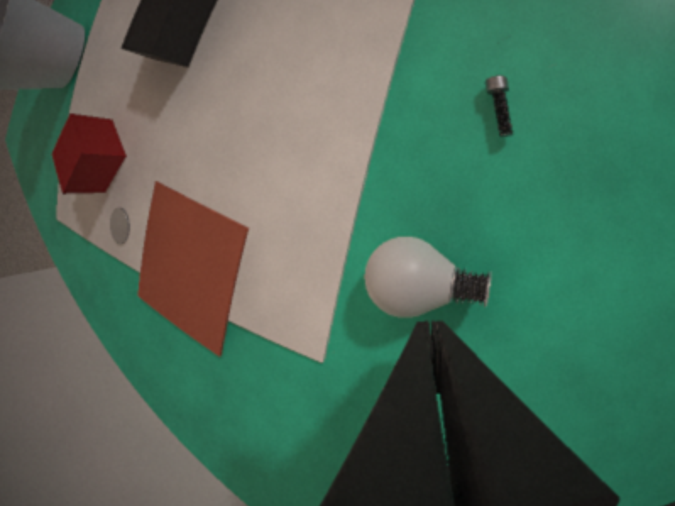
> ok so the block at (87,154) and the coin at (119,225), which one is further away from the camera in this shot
coin
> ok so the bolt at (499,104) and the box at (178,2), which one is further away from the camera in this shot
box
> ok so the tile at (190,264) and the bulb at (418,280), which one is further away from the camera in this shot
tile
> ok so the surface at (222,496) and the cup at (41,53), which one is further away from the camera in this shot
surface at (222,496)
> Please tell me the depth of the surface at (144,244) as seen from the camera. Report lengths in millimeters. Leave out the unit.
214
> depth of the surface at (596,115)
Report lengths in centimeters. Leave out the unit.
11.4
